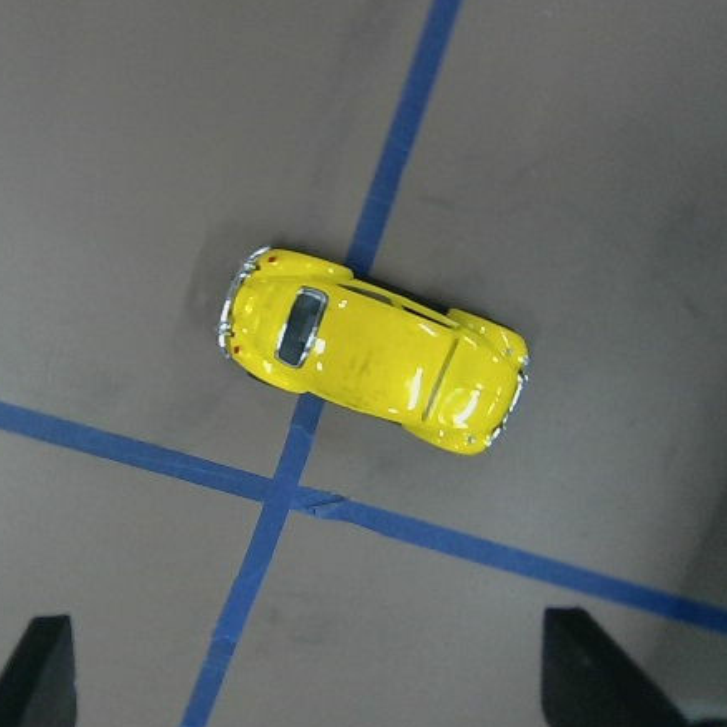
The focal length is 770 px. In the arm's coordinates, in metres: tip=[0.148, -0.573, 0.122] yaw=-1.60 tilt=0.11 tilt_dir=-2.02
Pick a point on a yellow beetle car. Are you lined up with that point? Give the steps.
Yellow beetle car: at (306, 326)
Where the gripper would land: (244, 460)
Offset right in the picture: about 0.017 m
Offset up in the picture: about 0.055 m
Picture right, in the arm's axes = (cos(yaw), sin(yaw)) = (cos(-1.60), sin(-1.60)) = (-0.029, -1.000)
Picture up, in the arm's axes = (-sin(yaw), cos(yaw)) = (1.000, -0.029)
Move = offset right * picture right + offset up * picture up = 0.017 * (-0.029, -1.000) + 0.055 * (1.000, -0.029) = (0.055, -0.019) m
New position = tip + move = (0.148, -0.573) + (0.055, -0.019) = (0.203, -0.592) m
Length of the move = sqrt(0.055^2 + (-0.019)^2) = 0.058 m
Lined up (within 0.02 m)? 0.058 >= 0.02, so no
